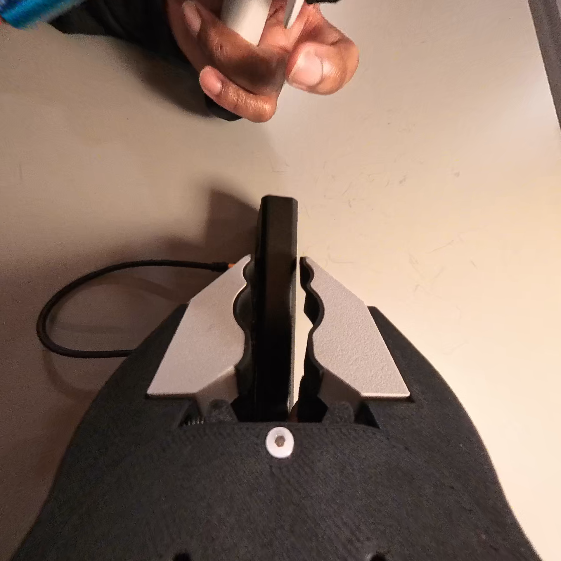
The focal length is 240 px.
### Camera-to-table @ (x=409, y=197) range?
around 227 millimeters

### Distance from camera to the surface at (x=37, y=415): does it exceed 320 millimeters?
no

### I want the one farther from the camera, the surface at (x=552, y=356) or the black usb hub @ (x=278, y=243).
the surface at (x=552, y=356)

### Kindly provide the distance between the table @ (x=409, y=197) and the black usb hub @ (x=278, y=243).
around 165 millimeters

